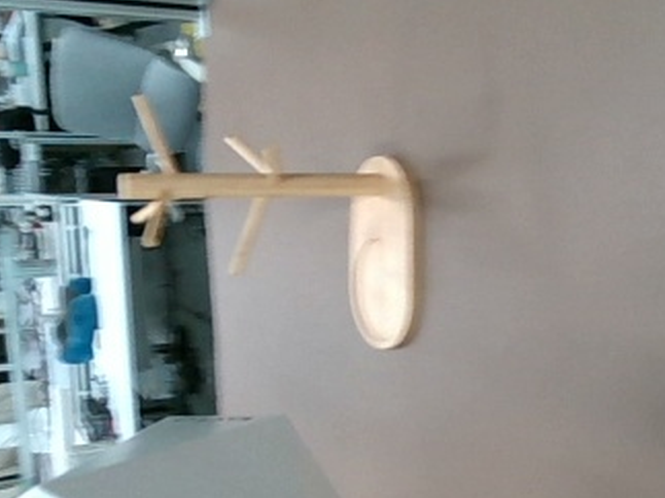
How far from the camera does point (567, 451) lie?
2.154 ft

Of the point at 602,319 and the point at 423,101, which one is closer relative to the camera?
the point at 602,319

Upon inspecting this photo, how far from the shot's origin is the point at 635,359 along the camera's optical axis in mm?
581

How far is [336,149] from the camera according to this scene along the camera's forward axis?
1045 mm

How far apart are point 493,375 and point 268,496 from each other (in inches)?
24.26

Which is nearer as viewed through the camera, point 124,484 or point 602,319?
point 124,484

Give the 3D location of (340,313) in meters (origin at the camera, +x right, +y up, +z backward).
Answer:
(0.012, -0.088, -1.066)

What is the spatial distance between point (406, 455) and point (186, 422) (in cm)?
73.3

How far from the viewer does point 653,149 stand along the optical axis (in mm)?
561

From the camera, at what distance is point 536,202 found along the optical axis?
0.684 m

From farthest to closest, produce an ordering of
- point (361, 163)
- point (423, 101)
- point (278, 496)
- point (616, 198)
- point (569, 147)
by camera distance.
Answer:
point (361, 163), point (423, 101), point (569, 147), point (616, 198), point (278, 496)

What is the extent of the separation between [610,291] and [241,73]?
0.902m

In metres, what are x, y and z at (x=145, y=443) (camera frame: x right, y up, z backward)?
(-0.042, -0.044, -0.179)

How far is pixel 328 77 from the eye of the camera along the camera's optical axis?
1.058 metres

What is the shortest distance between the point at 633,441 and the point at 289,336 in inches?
28.36

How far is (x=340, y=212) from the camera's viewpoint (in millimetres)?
1047

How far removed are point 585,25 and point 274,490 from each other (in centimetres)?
54.7

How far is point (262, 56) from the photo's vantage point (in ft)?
4.169

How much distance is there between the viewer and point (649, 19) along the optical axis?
56.4 cm

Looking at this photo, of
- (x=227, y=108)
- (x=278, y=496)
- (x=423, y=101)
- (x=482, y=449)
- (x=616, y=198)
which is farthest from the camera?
(x=227, y=108)

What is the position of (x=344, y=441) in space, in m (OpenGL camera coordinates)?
(0.017, -0.265, -1.076)

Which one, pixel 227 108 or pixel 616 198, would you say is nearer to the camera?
pixel 616 198

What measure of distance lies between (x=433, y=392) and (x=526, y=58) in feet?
1.186
